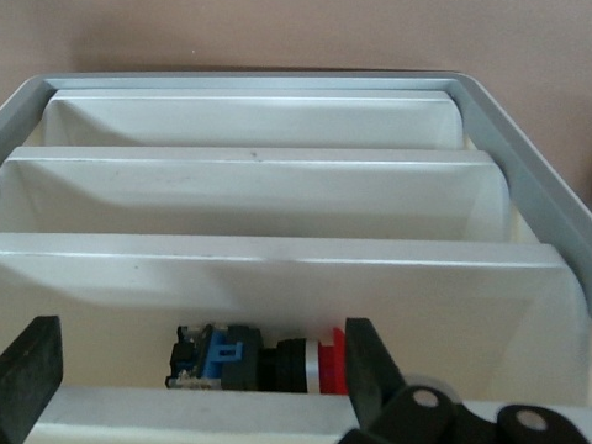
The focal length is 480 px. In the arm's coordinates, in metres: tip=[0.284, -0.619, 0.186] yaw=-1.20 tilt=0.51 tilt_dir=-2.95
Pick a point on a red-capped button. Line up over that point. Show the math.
Red-capped button: at (262, 358)
Spot straight below the gripper: (216, 272)
Offset right in the image: about 0.019 m
Offset up in the image: about -0.045 m
Image right, in the arm's axes = (cos(yaw), sin(yaw)) = (cos(-1.20), sin(-1.20)) = (0.362, -0.932)
Image up, in the arm's axes = (-sin(yaw), cos(yaw)) = (0.932, 0.362)
Move = offset right * image right + offset up * image up = 0.019 * (0.362, -0.932) + (-0.045) * (0.932, 0.362) = (-0.035, -0.034) m
Target = tip + move = (0.284, -0.619) + (-0.035, -0.034) = (0.249, -0.653) m
Distance to move = sqrt((-0.035)^2 + (-0.034)^2) = 0.049 m
Already lined up (within 0.02 m)? 0.049 >= 0.02, so no
